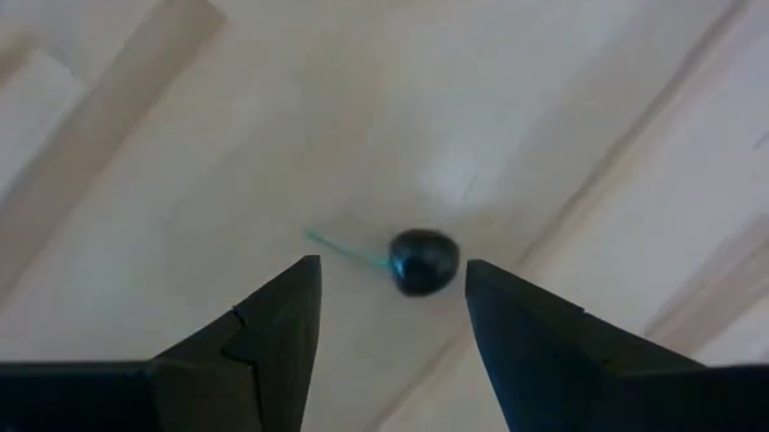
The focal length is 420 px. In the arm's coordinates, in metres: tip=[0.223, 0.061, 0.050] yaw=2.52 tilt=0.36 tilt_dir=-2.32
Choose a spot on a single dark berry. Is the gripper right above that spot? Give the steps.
Single dark berry: pixel (426, 260)
Going straight down, the gripper lands at: (378, 253)
Error right in the picture ≈ 0.014 m
Error up in the picture ≈ -0.001 m
Picture right, in the arm's axes = (cos(yaw), sin(yaw)) = (cos(2.52), sin(2.52)) = (-0.813, 0.582)
Picture up, in the arm's axes = (-sin(yaw), cos(yaw)) = (-0.582, -0.813)
Move = error right × picture right + error up × picture up = 0.014 × (-0.813, 0.582) + (-0.001) × (-0.582, -0.813) = (-0.011, 0.009) m
New position = tip + move = (0.223, 0.061) + (-0.011, 0.009) = (0.212, 0.070) m
Distance to move = √((-0.011)² + 0.009²) = 0.014 m
Lined up (within 0.02 m)? 0.014 < 0.02, so yes
